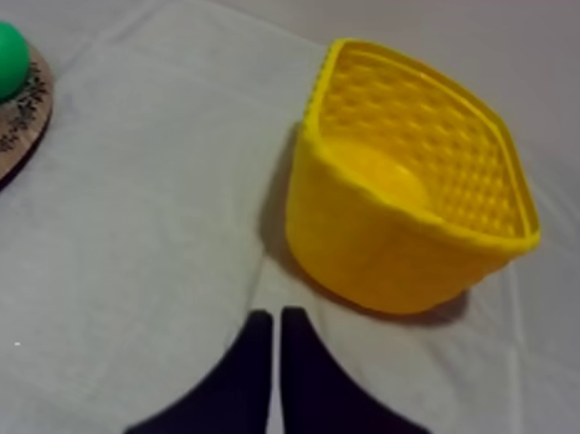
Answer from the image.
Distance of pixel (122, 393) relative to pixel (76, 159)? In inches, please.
7.3 in

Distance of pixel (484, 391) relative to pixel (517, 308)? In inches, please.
4.1 in

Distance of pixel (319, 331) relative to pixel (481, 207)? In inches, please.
6.6 in

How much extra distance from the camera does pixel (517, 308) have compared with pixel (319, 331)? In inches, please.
3.2 in

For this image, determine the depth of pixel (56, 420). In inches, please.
8.4 in

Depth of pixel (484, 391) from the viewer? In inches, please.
12.4 in

